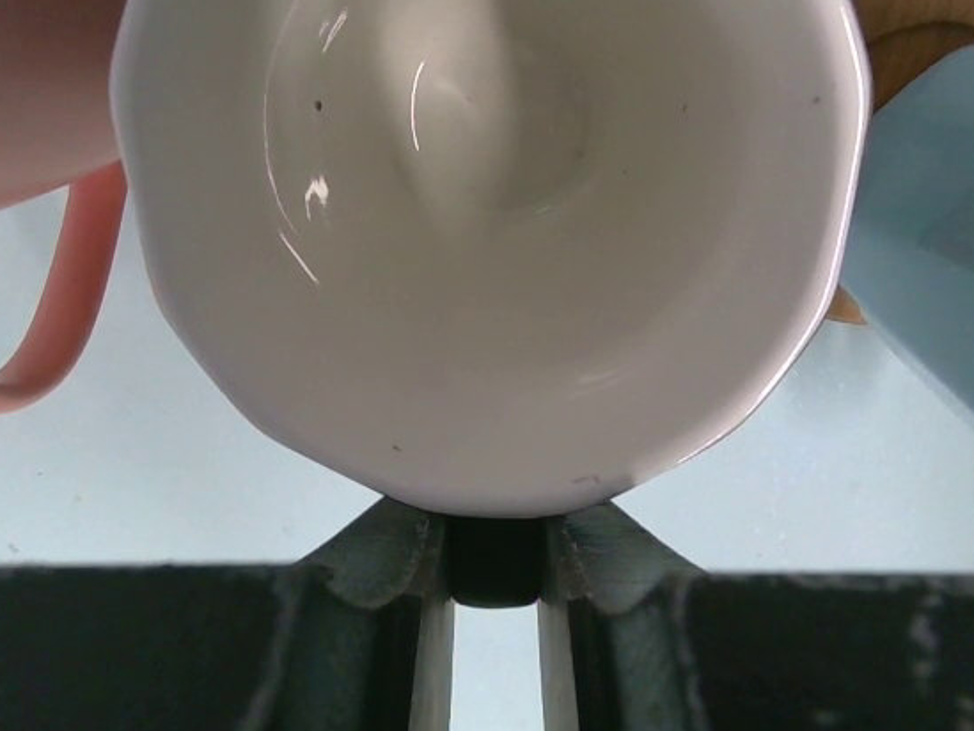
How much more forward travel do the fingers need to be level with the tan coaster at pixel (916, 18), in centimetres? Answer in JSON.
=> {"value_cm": 9.7}
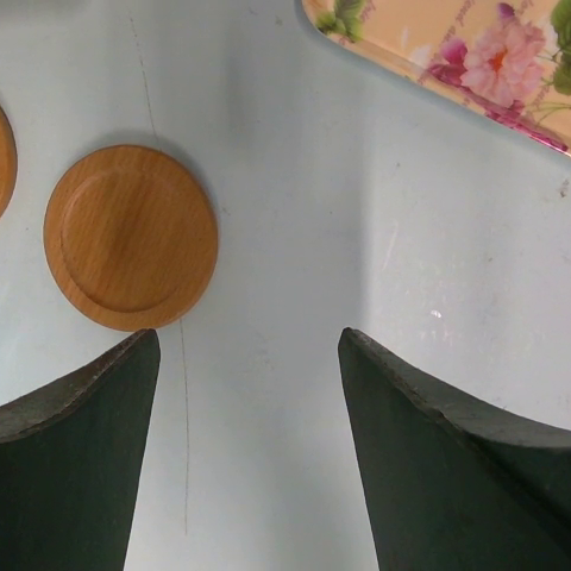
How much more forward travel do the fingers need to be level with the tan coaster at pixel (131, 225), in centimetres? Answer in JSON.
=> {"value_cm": 8.2}
